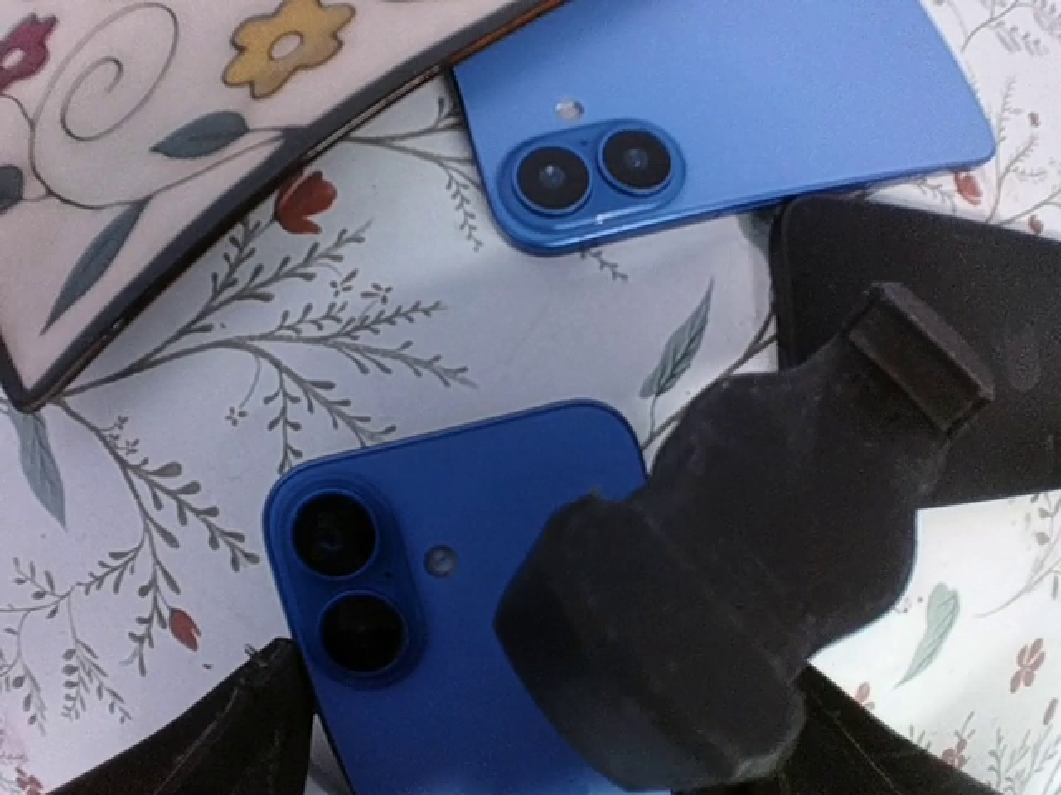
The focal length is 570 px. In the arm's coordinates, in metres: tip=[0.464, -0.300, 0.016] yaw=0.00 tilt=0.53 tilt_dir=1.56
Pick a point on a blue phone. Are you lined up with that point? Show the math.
Blue phone: pixel (624, 116)
Going straight down, the gripper lands at: (527, 675)
Offset right in the picture: about 0.021 m
Offset up in the picture: about 0.111 m
Picture right, in the arm's axes = (cos(yaw), sin(yaw)) = (cos(0.00), sin(0.00)) = (1.000, 0.000)
Picture up, in the arm's axes = (-sin(yaw), cos(yaw)) = (0.000, 1.000)
Move = offset right * picture right + offset up * picture up = 0.021 * (1.000, 0.000) + 0.111 * (0.000, 1.000) = (0.021, 0.111) m
Goal = tip + move = (0.464, -0.300) + (0.021, 0.111) = (0.485, -0.189) m
Length of the move = sqrt(0.021^2 + 0.111^2) = 0.113 m
Lined up (within 0.02 m)? 0.113 >= 0.02, so no
